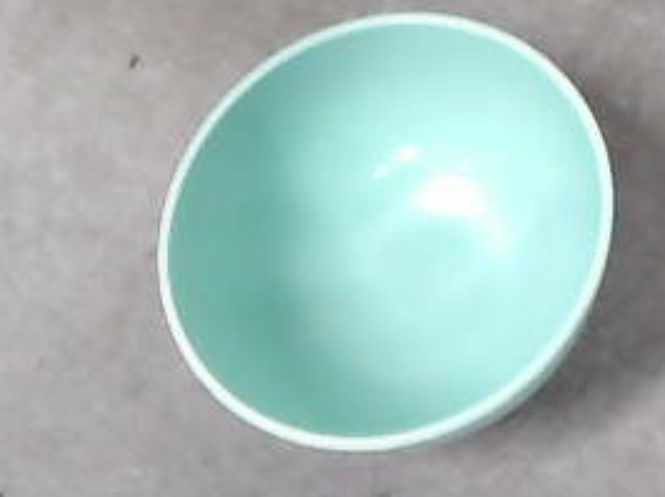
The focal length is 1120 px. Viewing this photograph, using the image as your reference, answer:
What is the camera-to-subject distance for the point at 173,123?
15.30 inches

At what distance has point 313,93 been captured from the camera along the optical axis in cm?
33.1

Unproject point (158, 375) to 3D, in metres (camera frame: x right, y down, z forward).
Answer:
(-0.055, 0.040, 0.353)

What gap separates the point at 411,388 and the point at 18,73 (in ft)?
0.666

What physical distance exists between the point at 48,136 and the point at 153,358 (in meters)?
0.099

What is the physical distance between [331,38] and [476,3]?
68 millimetres

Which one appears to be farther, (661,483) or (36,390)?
(36,390)

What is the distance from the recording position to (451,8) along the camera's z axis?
14.57 inches

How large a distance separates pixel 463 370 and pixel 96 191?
0.486ft

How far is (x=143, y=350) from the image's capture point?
1.175ft

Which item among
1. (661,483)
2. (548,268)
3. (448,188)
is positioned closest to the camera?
(661,483)

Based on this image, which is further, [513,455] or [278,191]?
[278,191]

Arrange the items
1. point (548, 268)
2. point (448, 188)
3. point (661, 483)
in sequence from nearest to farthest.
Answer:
point (661, 483), point (548, 268), point (448, 188)

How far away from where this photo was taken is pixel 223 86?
38.8cm

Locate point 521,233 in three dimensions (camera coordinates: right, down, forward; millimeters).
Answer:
(56, -4, 332)

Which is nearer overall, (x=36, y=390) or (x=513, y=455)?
(x=513, y=455)

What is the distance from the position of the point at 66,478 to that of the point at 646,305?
183 millimetres

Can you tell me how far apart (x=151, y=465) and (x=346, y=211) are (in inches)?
3.85

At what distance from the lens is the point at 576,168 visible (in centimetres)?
30.5

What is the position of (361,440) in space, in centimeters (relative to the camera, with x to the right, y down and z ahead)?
(0.7, 4.7, 27.6)

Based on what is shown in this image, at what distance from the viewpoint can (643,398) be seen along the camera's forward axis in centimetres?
30.2

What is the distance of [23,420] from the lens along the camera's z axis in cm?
36.2

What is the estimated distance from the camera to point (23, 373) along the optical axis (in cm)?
36.9
